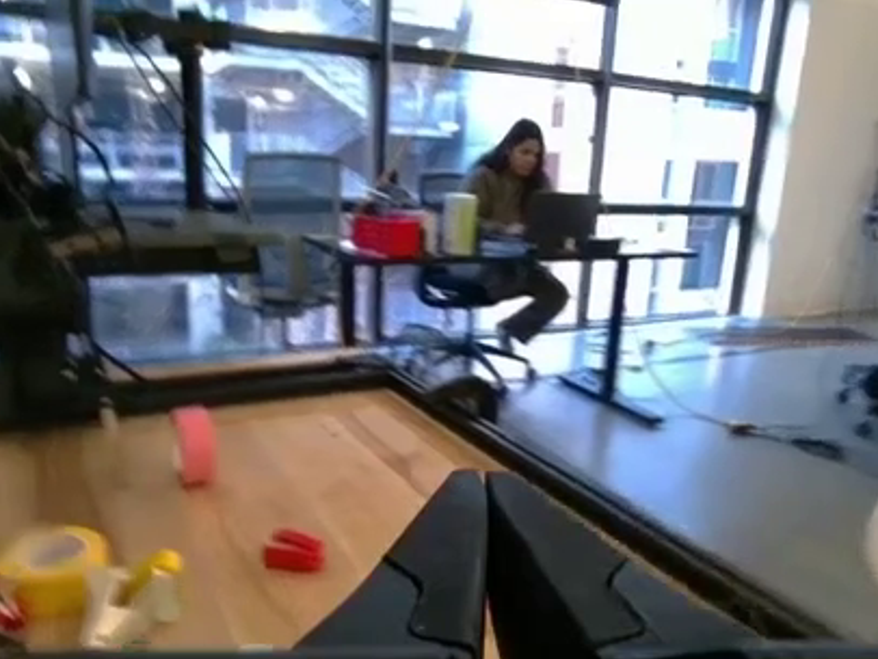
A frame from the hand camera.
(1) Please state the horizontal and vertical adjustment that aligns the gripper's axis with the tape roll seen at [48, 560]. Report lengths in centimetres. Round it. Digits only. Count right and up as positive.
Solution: -24, -20
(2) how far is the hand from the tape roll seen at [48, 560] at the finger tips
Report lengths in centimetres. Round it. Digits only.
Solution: 40
